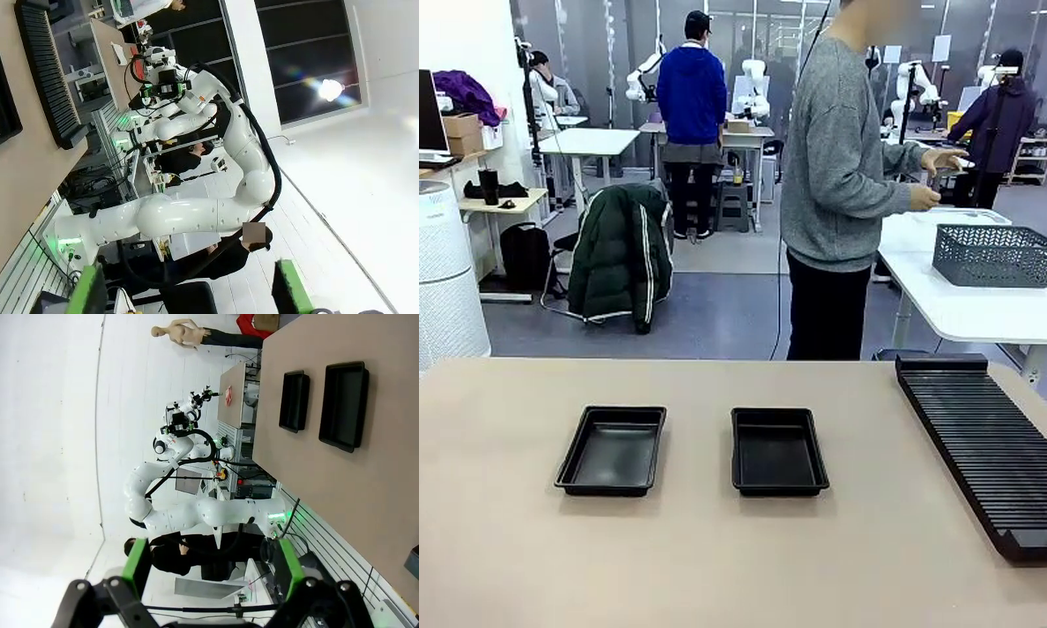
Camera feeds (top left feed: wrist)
Which has the lower depth value, pixel (346, 176) or pixel (49, 225)? Use a full sentence. -> Out of pixel (346, 176) and pixel (49, 225), closest to the camera is pixel (49, 225).
Which has the lower depth value, pixel (335, 7) or pixel (337, 214)? Use a full sentence. -> Out of pixel (335, 7) and pixel (337, 214), closest to the camera is pixel (337, 214).
Which has the lower depth value, pixel (408, 121) or pixel (68, 192)? Use a full sentence. -> Out of pixel (408, 121) and pixel (68, 192), closest to the camera is pixel (68, 192).
Tell me the distance between the camera and pixel (268, 31). Use a full sentence. -> The distance between the camera and pixel (268, 31) comes out to 4.82 metres.
